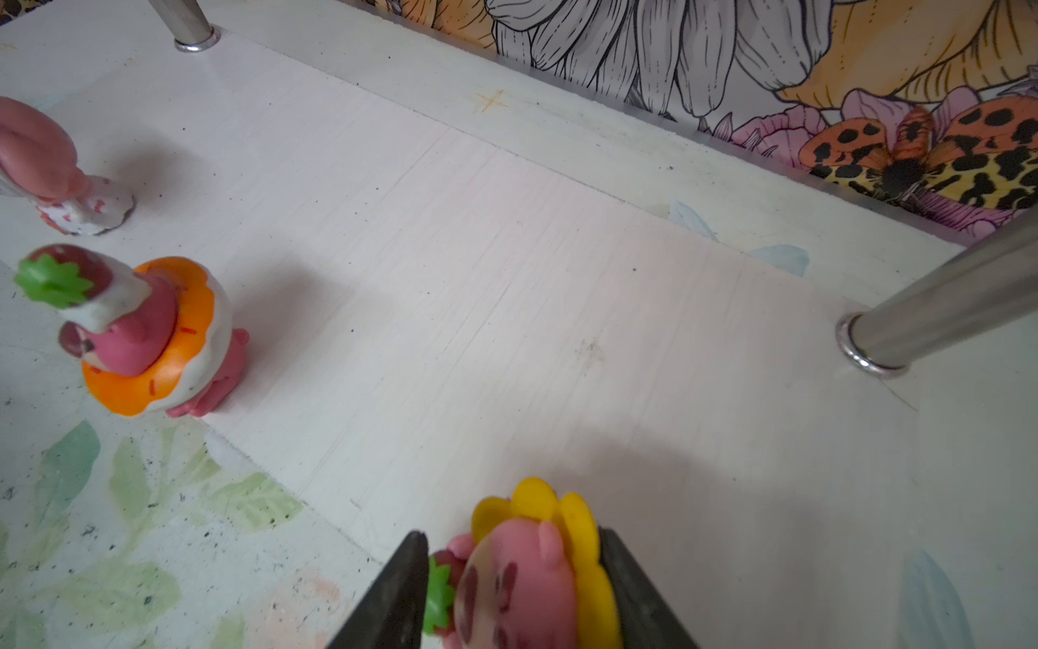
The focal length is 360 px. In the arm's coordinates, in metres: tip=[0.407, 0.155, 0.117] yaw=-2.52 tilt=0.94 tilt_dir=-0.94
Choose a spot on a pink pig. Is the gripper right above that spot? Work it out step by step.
Pink pig: at (517, 587)
Going straight down, the gripper lands at: (504, 551)
Gap right in the picture ≈ 0.002 m
Gap up in the picture ≈ -0.006 m
Picture right, in the arm's axes = (cos(yaw), sin(yaw)) = (cos(-2.52), sin(-2.52)) = (-0.813, -0.582)
Picture up, in the arm's axes = (-sin(yaw), cos(yaw)) = (0.582, -0.813)
Move = gap right × picture right + gap up × picture up = 0.002 × (-0.813, -0.582) + (-0.006) × (0.582, -0.813) = (-0.005, 0.004) m
New position = tip + move = (0.407, 0.155) + (-0.005, 0.004) = (0.402, 0.159) m
Distance to move = √((-0.005)² + 0.004²) = 0.006 m
Lined up (within 0.02 m)? 0.006 < 0.02, so yes
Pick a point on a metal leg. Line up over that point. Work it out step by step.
Metal leg: at (920, 320)
Going straight down, the gripper lands at: (504, 551)
Gap right in the picture ≈ 0.160 m
Gap up in the picture ≈ 0.071 m
Picture right, in the arm's axes = (cos(yaw), sin(yaw)) = (cos(-2.52), sin(-2.52)) = (-0.813, -0.582)
Picture up, in the arm's axes = (-sin(yaw), cos(yaw)) = (0.582, -0.813)
Move = gap right × picture right + gap up × picture up = 0.160 × (-0.813, -0.582) + 0.071 × (0.582, -0.813) = (-0.089, -0.151) m
New position = tip + move = (0.407, 0.155) + (-0.089, -0.151) = (0.318, 0.004) m
Distance to move = √((-0.089)² + (-0.151)²) = 0.175 m
Lined up before the move (within 0.02 m)? 0.175 ≥ 0.02, so no
